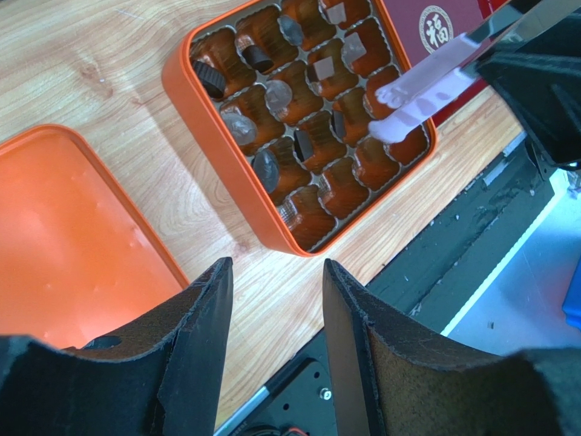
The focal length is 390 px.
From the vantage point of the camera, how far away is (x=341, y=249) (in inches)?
15.38

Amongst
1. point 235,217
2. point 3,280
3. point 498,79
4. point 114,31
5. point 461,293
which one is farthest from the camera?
point 461,293

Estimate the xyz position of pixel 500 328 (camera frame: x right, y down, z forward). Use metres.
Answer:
(0.276, 0.146, 0.522)

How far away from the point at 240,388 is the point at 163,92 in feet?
0.836

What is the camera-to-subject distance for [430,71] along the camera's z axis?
9.34 inches

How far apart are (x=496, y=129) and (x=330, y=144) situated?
0.959ft

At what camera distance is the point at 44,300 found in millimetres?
260

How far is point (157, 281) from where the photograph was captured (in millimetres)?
298

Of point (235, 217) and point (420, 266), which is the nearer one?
point (235, 217)

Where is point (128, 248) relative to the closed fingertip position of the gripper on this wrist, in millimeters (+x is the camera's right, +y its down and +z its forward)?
(-115, 2, 138)

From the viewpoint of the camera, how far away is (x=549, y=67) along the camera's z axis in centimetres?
19.9

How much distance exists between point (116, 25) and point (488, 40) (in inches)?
9.71

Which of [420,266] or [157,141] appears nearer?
[157,141]

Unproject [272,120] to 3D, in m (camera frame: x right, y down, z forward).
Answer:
(-0.014, -0.075, 0.303)

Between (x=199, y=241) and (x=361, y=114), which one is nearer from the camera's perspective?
(x=199, y=241)

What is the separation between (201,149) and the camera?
1.030 ft

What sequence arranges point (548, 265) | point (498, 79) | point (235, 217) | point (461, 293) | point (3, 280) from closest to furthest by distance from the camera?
point (498, 79)
point (3, 280)
point (235, 217)
point (461, 293)
point (548, 265)

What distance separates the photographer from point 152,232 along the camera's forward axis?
0.958ft

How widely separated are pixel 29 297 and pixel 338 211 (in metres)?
0.238

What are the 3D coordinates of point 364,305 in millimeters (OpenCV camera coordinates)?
(18, 21, 97)

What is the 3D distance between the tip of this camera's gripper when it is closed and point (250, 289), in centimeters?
20.0

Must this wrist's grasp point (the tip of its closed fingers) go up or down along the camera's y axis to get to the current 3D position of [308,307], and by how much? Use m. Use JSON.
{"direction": "down", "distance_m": 0.065}

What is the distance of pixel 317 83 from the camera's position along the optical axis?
328 millimetres

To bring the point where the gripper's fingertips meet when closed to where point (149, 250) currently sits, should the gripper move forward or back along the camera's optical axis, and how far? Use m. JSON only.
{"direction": "forward", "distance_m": 0.146}

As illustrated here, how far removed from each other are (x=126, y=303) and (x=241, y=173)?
0.129 meters

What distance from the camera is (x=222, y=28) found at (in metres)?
0.268

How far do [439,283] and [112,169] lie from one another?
0.367 m
